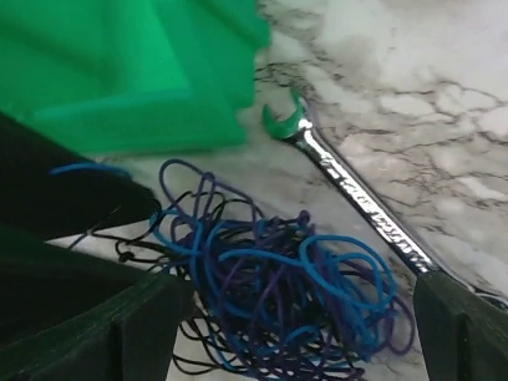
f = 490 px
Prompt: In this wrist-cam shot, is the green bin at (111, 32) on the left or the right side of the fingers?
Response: From what I can see, left.

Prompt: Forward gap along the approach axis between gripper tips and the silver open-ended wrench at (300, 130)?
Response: Approx. 9.4 cm.

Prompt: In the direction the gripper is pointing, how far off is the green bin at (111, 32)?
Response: 17.5 cm forward.

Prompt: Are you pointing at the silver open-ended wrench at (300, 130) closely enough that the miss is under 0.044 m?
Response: yes

